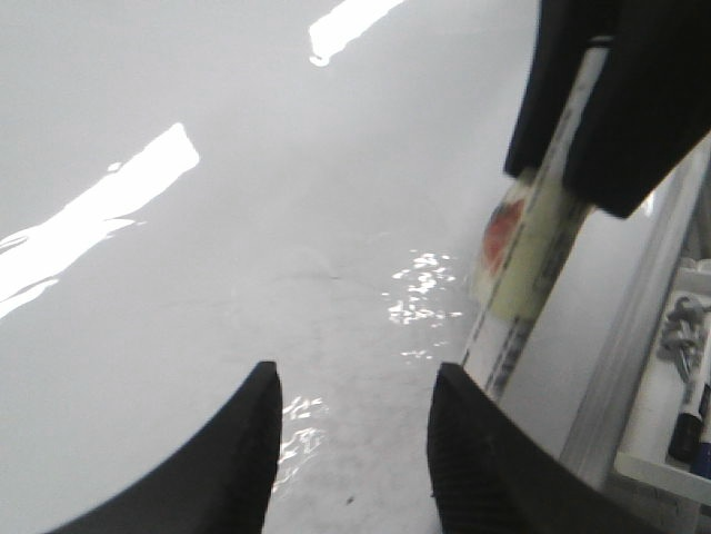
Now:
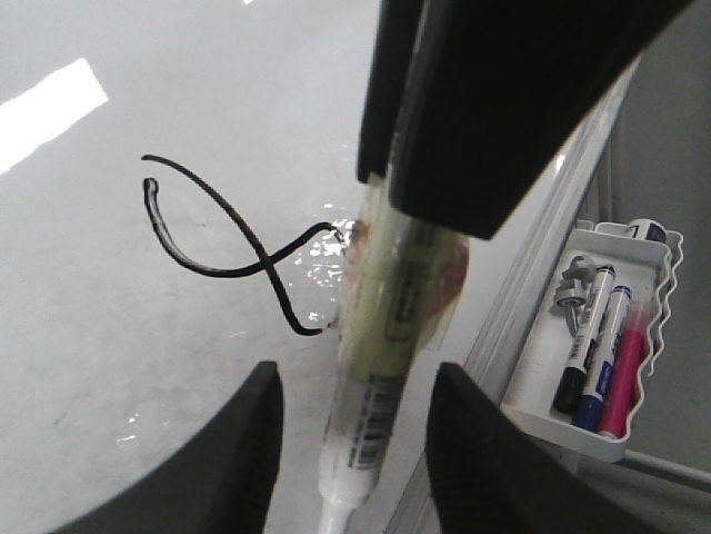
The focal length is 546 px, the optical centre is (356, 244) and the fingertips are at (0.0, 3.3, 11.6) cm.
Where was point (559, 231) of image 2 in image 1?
[663, 274]
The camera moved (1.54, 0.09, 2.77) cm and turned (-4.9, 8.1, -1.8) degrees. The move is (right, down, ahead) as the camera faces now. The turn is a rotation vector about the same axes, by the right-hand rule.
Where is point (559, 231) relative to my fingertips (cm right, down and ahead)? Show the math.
Same point in image 1: (663, 274)
Lens distortion: small
With the camera's turn undone = (663, 274) rotated by (4.9, -8.1, 1.8) degrees = (568, 235)
Disparity in x = 568 − 559 = 9 px, too small to triangulate
Depth ≈ 30.2 cm
Right of the camera = (x − centre x) × depth / focal length = (559 − 356) × 30.2 / 546 = 11.2 cm
Down from the camera = (y − centre y) × depth / focal length = (231 − 244) × 30.2 / 546 = -0.7 cm
Offset = (right, down, depth) − fingertips = (11.2, -0.7, 30.2) − (0.0, 3.3, 11.6) = (11.2, -4.0, 18.6) cm
Is that point where the fingertips would close? no
